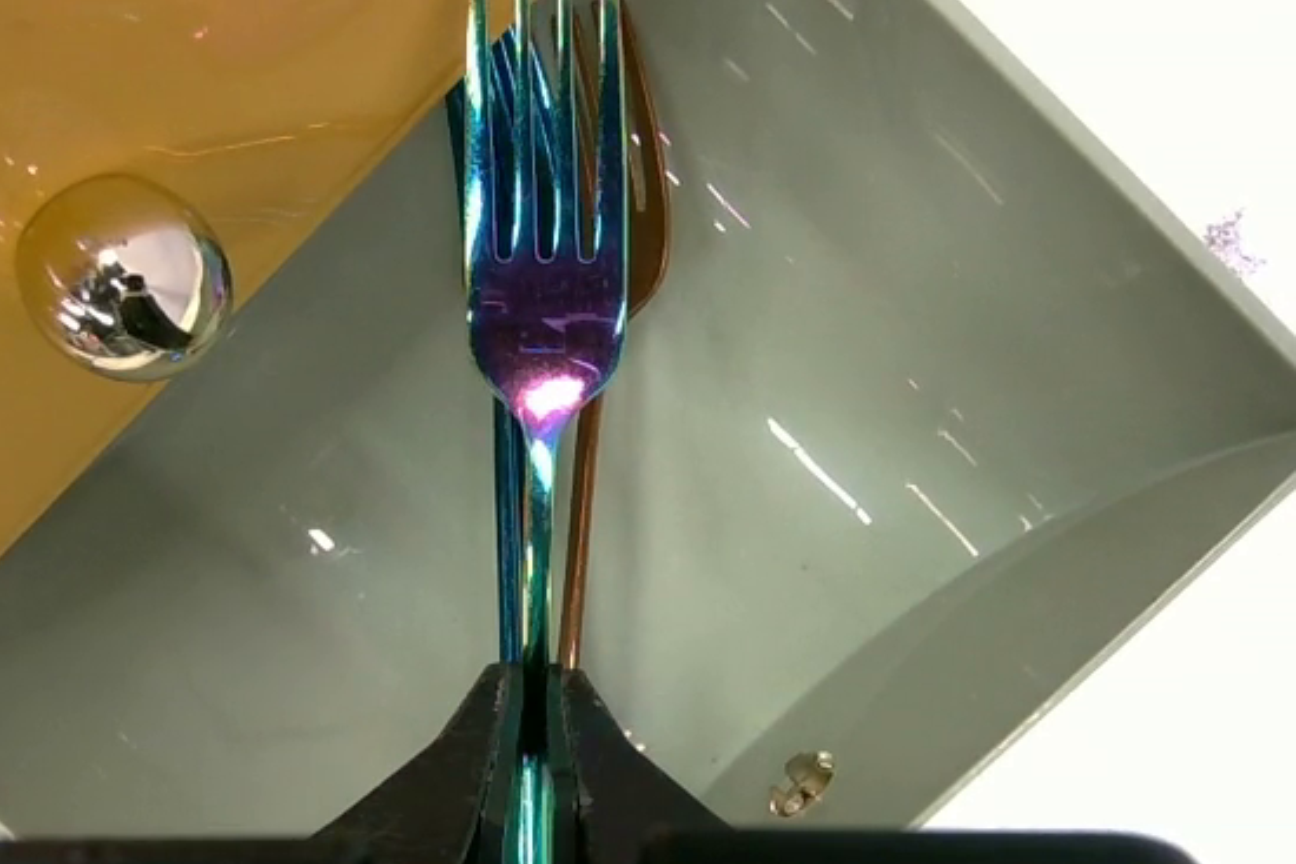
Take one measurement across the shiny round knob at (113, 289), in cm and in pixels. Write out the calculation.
Physical span ≈ 2.1 cm
Opposite edges: (64, 349), (185, 205)
Apparent span = sqrt((185 - 64)^2 + (349 - 205)^2) = 188 px
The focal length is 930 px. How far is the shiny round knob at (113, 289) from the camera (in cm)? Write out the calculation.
Depth = focal length * physical span / apparent span = 930 * 2.1 / 188 = 10.4 cm
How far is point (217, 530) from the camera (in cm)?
23.6
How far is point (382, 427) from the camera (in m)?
0.235
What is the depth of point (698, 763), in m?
0.237
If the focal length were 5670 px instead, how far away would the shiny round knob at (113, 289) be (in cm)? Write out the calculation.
Depth = focal length * physical span / apparent span = 5670 * 2.1 / 188 = 63.3 cm
